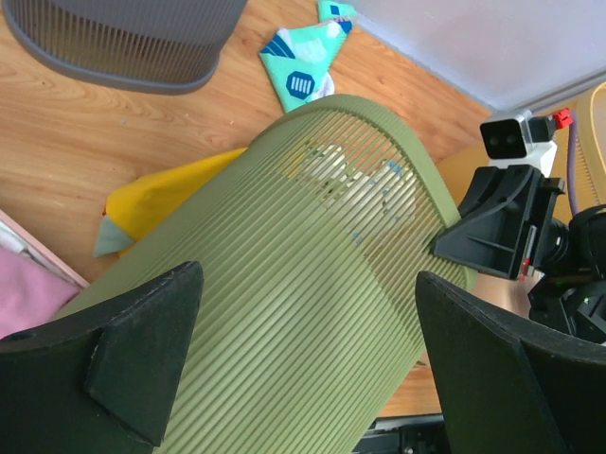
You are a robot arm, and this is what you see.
I want to know how far the point at column 341, row 280 is from the camera. No need to be exact. Reply in plain English.
The image puts the point at column 341, row 280 at a depth of 24 cm.
I want to know how far the yellow bag at column 161, row 203 is from the camera. No need to be exact. Reply in plain English.
The image puts the yellow bag at column 161, row 203 at a depth of 43 cm.
I want to know how far the point at column 39, row 312 is from the camera. No need to be exact. Reply in plain English.
The image puts the point at column 39, row 312 at a depth of 29 cm.
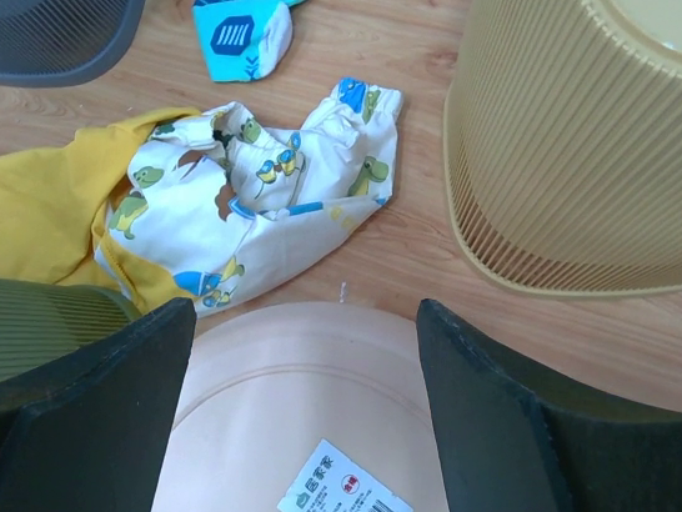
I want to know how far the point at column 406, row 393 is from the camera. No need to be exact. Reply in plain English.
The image puts the point at column 406, row 393 at a depth of 19 cm.
I want to know how far the yellow garment at column 41, row 212 is from the camera. No need to be exact. Reply in plain English.
The image puts the yellow garment at column 41, row 212 at a depth of 50 cm.
I want to know how far the point at column 139, row 3 is from the camera. No need to be exact. Reply in plain English.
The image puts the point at column 139, row 3 at a depth of 55 cm.
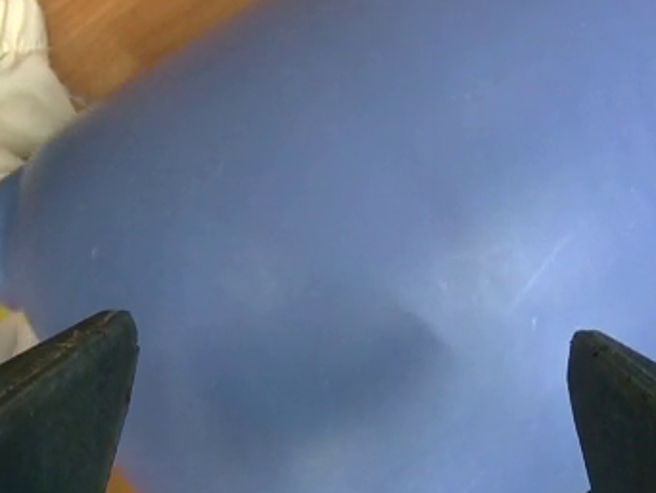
I want to know how far the point at column 334, row 158 is from the camera. No need to be exact. Reply in plain English.
The image puts the point at column 334, row 158 at a depth of 19 cm.
I want to know how far the blue bin at column 493, row 217 is from the camera. No need to be exact. Reply in plain English.
The image puts the blue bin at column 493, row 217 at a depth of 18 cm.
I want to know how far the point at column 440, row 396 is from the camera. No need to be exact. Reply in plain English.
The image puts the point at column 440, row 396 at a depth of 18 cm.
